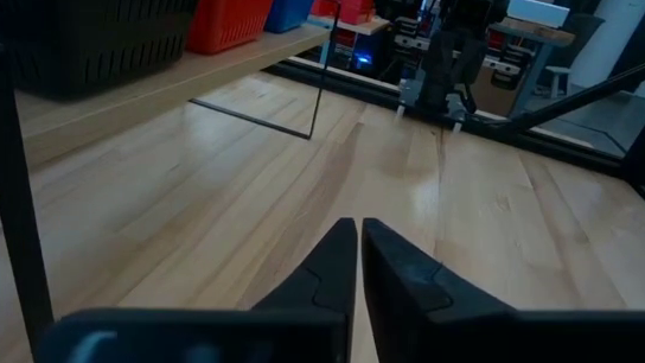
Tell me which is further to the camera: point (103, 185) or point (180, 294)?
point (103, 185)

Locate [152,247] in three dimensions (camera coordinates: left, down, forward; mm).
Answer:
(132, 51, 301)

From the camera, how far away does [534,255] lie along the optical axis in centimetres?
40.5

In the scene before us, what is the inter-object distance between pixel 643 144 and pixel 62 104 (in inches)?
32.04

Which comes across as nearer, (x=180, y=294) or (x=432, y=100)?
(x=180, y=294)

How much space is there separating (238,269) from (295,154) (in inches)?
8.35

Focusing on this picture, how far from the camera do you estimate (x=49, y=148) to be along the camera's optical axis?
5.72 inches

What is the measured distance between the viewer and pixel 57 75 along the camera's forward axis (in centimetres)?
15.3

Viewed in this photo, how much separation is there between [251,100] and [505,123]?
0.454m

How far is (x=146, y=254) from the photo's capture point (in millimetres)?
293

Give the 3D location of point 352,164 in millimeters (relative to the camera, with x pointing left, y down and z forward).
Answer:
(-39, -22, 494)

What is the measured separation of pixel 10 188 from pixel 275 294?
12.2 centimetres

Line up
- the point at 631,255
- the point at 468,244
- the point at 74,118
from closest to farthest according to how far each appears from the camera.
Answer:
the point at 74,118
the point at 468,244
the point at 631,255

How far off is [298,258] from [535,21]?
2.196 m

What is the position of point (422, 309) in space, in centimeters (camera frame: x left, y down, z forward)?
(-1.6, 2.0, 6.1)

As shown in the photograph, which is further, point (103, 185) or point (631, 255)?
point (631, 255)

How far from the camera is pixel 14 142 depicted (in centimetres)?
12.8

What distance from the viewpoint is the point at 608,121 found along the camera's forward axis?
465.4 centimetres

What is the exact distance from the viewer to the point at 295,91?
69.7cm

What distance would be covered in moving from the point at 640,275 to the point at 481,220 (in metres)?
0.178

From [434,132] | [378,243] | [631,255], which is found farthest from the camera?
[434,132]

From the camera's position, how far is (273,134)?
1.710 feet

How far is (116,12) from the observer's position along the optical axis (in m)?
0.161
